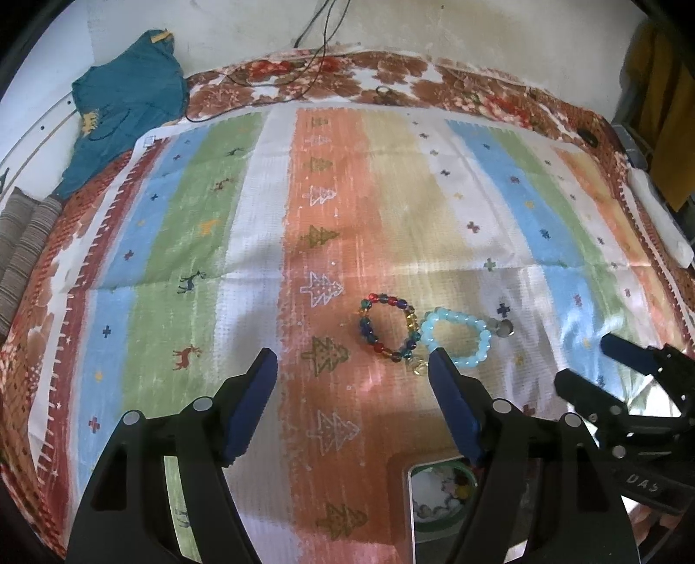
Determine whether the floral bedspread near 435,83 or point 478,343 is closer to the camera.
point 478,343

Give me the range from the camera to the striped cloth near 261,217.
30.2 centimetres

How far is the metal tin near 411,512 from me, looking through this camera?
11.6 centimetres

How far off is point 144,366 from whoever took this picture?
20.4 centimetres

